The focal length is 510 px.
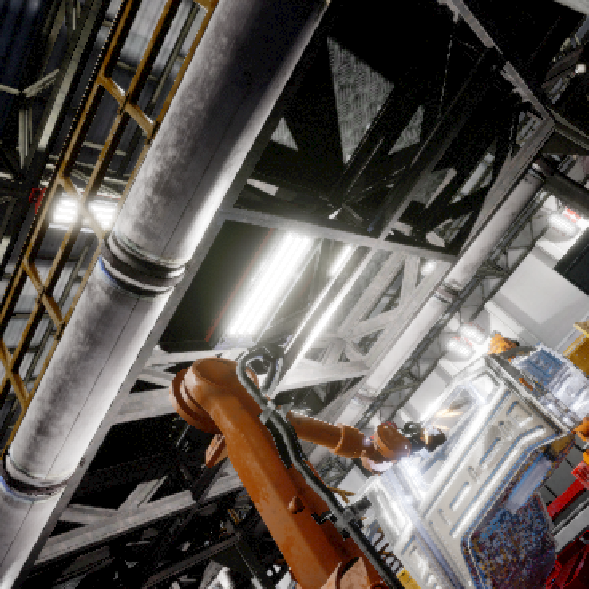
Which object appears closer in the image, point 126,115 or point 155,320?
point 155,320

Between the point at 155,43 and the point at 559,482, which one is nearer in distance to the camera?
the point at 155,43

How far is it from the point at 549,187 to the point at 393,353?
213 inches

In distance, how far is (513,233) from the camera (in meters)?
24.7

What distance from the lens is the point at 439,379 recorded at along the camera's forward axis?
89.5 ft

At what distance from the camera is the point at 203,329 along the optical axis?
5571 millimetres

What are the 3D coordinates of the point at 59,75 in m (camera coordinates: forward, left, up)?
(6.93, 3.04, 2.88)

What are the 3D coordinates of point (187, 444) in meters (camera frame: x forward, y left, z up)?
(2.53, 0.50, -0.72)

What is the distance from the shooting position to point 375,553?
6.32ft

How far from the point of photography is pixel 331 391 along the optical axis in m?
7.69

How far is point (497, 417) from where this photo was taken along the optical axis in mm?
3270

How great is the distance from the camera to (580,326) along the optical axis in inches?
346

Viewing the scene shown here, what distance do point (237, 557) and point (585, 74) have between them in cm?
856

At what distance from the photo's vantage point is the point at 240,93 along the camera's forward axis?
2.70 meters

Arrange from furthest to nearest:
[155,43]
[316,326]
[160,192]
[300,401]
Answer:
[300,401] > [316,326] > [155,43] > [160,192]

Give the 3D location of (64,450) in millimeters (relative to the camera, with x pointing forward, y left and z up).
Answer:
(3834, 1627, -1118)

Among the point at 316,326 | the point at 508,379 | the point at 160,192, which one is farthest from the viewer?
the point at 316,326

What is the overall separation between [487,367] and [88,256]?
8933 mm

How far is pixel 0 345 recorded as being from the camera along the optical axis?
5582 mm

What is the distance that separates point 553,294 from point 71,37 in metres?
23.0

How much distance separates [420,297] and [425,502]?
358cm

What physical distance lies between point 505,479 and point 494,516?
0.82 metres

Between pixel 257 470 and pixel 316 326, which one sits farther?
pixel 316 326
